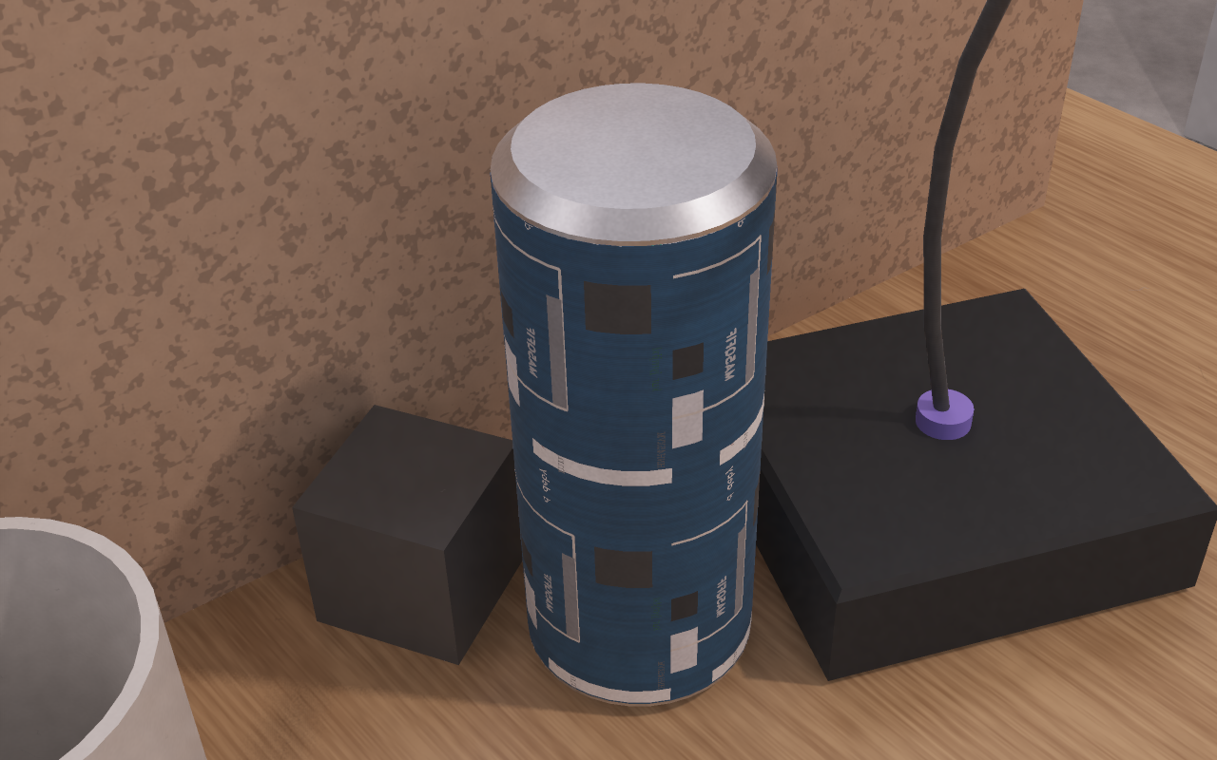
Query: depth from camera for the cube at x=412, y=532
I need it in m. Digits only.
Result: 0.333
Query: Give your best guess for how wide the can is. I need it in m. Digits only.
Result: 0.051
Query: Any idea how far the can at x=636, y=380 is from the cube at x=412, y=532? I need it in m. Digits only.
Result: 0.082
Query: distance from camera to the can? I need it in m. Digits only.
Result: 0.277
